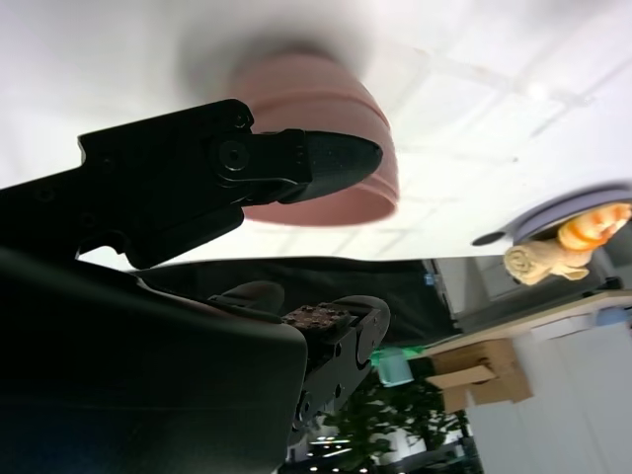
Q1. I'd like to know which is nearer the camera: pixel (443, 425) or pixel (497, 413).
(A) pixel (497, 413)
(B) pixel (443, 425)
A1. A

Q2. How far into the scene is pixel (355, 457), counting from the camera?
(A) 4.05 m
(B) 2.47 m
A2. A

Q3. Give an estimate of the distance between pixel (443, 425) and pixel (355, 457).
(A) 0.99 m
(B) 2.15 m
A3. A

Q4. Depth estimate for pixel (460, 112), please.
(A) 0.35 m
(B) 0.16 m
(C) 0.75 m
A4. A

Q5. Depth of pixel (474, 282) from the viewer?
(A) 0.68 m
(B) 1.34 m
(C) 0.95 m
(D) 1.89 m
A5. D

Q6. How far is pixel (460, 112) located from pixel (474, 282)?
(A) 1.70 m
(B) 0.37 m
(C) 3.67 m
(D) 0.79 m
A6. A

